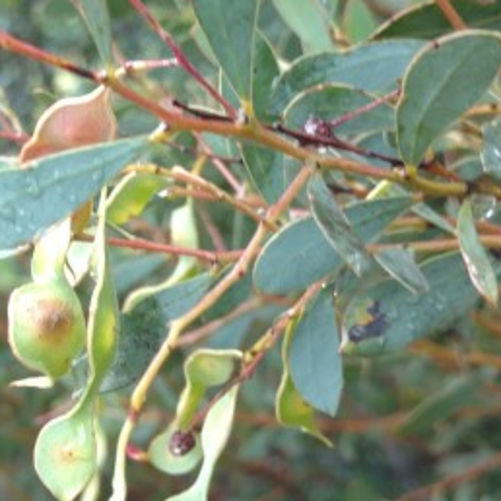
<question>More than 40 centimetres between the camera and the unripe fruit at <47, 325>? (yes/no)</question>
<answer>No</answer>
